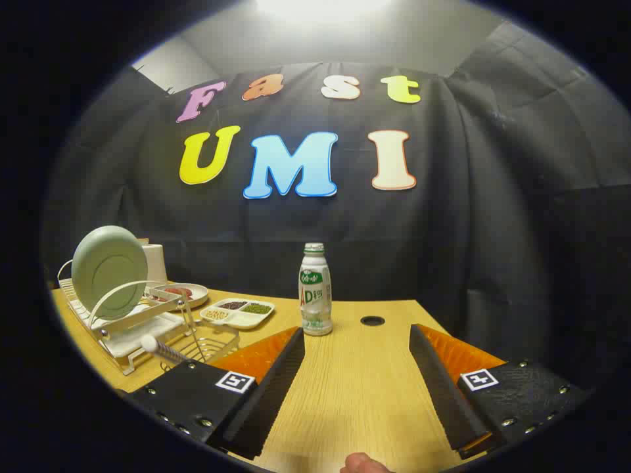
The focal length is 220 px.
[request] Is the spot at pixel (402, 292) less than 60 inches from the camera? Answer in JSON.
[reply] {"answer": true}
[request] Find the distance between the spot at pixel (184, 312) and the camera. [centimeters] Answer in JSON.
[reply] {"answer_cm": 44.7}
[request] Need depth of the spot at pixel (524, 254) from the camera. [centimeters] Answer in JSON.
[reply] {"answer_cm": 40.8}
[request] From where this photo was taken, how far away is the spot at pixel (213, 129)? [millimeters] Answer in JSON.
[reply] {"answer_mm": 834}
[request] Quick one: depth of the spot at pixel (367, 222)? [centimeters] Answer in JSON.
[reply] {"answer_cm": 72.9}
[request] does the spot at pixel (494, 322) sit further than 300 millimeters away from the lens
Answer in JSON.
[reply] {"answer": true}
